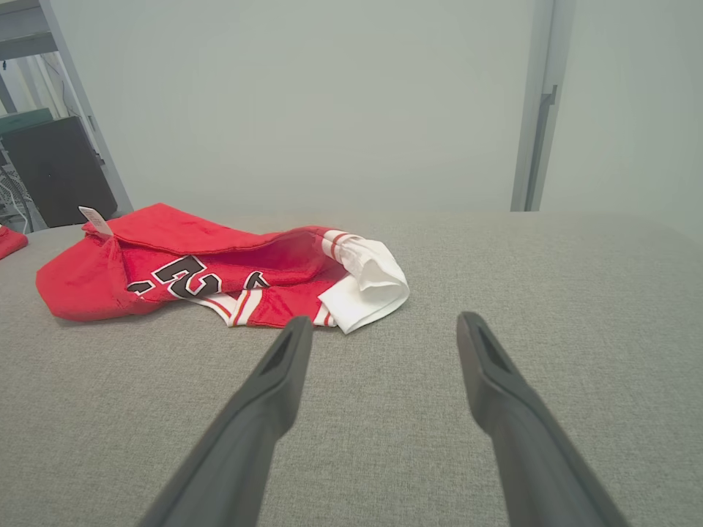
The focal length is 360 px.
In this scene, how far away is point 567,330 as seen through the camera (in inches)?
10.81

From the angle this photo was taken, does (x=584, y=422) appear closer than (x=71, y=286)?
Yes

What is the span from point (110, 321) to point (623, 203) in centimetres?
95.2

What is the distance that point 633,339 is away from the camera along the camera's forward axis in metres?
0.261

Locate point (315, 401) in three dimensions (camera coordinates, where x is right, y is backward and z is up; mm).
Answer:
(-25, -246, -96)

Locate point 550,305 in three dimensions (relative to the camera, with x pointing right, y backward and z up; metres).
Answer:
(0.175, -0.303, -0.037)

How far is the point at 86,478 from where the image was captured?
0.228m

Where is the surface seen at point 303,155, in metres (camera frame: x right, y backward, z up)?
(-0.108, -0.862, 0.245)

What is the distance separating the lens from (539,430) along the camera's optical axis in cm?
6.4

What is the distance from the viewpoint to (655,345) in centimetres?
25.3

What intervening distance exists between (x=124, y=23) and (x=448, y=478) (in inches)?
39.79

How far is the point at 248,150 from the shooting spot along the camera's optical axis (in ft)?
2.897

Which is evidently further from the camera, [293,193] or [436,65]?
[293,193]

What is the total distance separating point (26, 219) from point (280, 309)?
5.506ft

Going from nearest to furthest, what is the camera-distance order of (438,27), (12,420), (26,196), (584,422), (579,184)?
(584,422) < (12,420) < (438,27) < (579,184) < (26,196)

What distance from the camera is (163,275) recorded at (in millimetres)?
364

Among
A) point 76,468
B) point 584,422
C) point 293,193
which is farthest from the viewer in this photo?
point 293,193

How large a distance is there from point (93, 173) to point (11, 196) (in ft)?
1.538

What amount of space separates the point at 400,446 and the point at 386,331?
0.098 m

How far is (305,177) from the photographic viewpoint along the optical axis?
34.97 inches

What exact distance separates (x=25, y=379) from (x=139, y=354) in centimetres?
9.3

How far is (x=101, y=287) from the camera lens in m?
0.349

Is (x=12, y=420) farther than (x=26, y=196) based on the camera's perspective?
No
